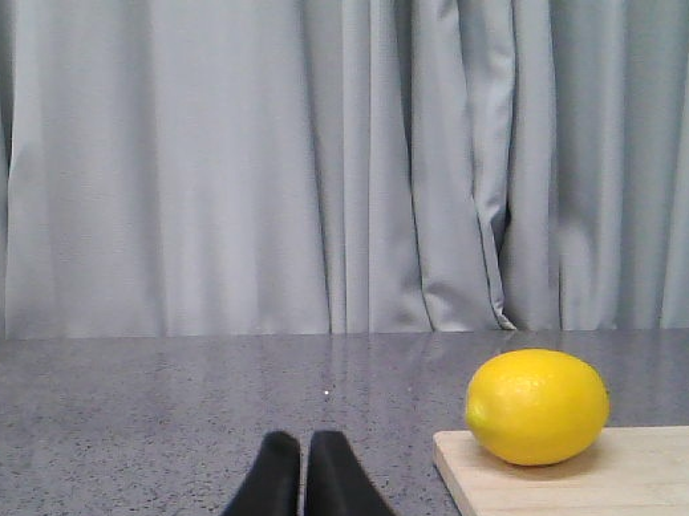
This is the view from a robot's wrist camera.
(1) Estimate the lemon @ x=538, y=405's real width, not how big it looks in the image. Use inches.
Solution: Approximately 3.0 inches.
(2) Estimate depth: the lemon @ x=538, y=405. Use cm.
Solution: Approximately 34.9 centimetres.
